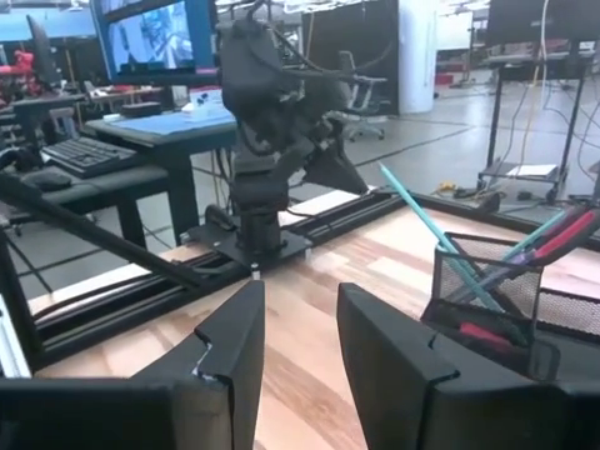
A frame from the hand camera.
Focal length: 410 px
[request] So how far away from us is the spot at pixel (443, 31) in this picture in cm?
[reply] approximately 529.4 cm
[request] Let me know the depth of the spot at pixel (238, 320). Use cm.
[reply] approximately 7.9 cm
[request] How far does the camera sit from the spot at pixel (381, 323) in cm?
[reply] approximately 8.1 cm
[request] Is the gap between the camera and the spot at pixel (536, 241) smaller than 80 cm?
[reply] yep
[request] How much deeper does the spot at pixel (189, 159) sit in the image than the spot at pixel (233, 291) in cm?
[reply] approximately 47.1 cm
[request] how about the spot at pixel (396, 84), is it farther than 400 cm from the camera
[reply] yep
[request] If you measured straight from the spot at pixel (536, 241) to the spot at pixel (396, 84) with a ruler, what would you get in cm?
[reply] approximately 565.5 cm
